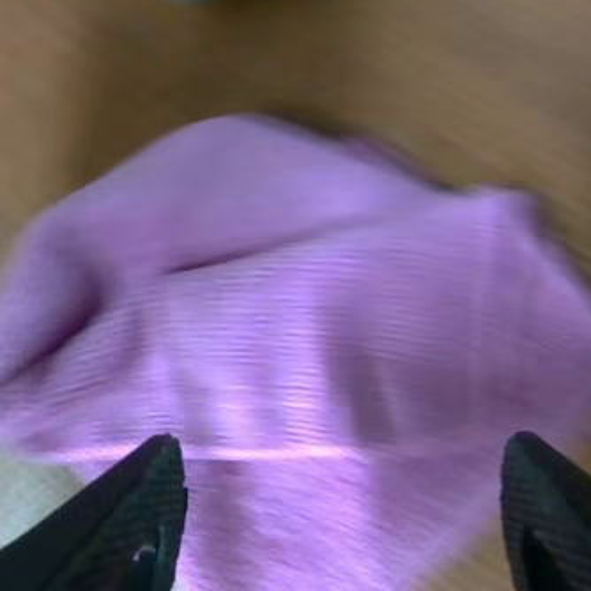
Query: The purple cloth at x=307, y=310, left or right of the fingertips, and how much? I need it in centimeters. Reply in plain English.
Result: 0.8 centimetres to the left to line up with the purple cloth.
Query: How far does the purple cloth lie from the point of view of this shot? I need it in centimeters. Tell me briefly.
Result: Estimated at 16.2 centimetres.
